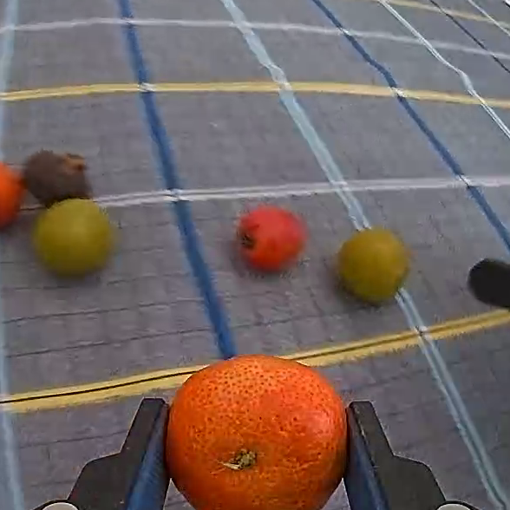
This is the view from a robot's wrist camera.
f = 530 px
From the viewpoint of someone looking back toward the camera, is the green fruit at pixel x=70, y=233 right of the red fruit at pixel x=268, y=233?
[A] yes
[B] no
[A]
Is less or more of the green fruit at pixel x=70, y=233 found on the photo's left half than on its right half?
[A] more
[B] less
[A]
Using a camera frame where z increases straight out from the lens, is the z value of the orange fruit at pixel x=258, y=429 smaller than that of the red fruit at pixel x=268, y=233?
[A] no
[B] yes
[B]
